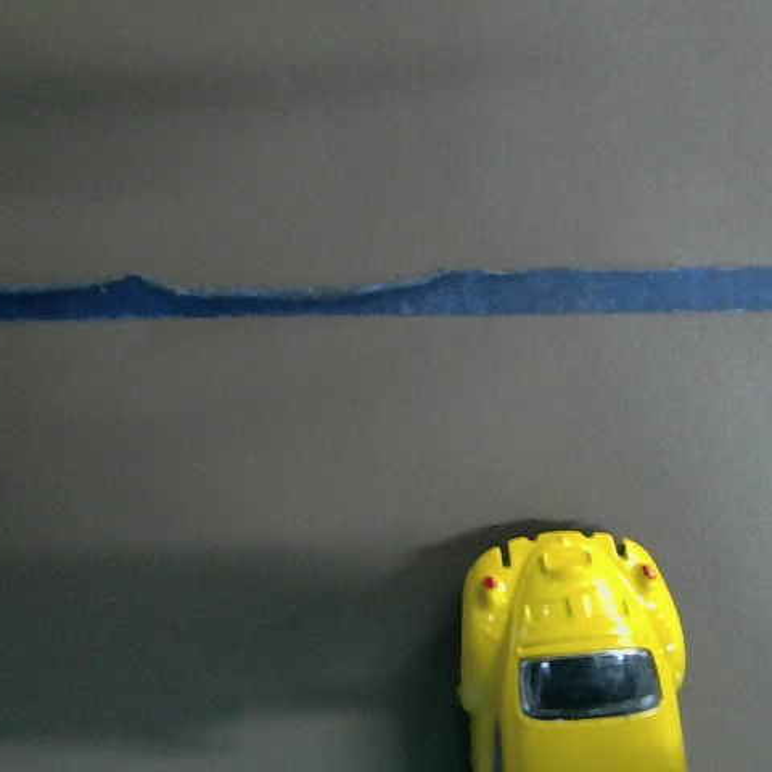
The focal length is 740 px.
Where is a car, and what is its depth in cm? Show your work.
Position in the image: (571, 658)
Edge pixels: (462, 651), (684, 651)
Size in the image = 684 − 462 = 222 px
Physical size ≈ 4.5 cm
Distance from the camera = focal length × physical size ÷ size in the image = 740 × 4.5 ÷ 222 = 15.0 cm
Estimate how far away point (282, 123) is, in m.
0.153
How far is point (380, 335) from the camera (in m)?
0.160
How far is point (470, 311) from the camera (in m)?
0.161
